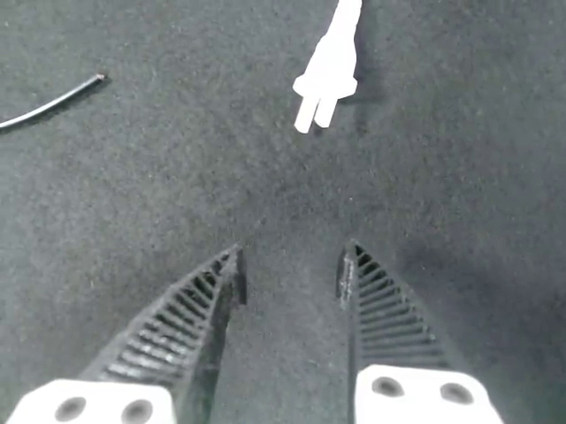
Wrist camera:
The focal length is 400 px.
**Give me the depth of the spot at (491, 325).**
That's 139 mm.

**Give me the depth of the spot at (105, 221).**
That's 166 mm.

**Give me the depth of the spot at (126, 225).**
That's 164 mm.

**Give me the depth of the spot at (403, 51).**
That's 147 mm.

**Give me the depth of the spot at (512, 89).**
That's 140 mm.

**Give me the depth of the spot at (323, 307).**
That's 149 mm.

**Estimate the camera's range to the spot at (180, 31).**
The spot at (180, 31) sits about 163 mm away.

